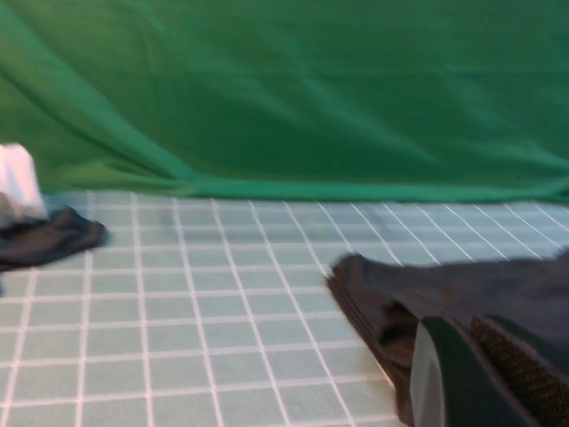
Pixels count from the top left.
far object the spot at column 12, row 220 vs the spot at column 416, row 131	spot at column 416, row 131
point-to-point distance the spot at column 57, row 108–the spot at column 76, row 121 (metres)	0.023
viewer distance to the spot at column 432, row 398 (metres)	0.105
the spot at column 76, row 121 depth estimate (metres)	0.602
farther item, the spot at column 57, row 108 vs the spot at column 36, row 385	spot at column 57, row 108
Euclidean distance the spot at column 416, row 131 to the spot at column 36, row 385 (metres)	0.524
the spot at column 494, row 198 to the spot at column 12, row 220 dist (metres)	0.619
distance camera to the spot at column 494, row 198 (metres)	0.773
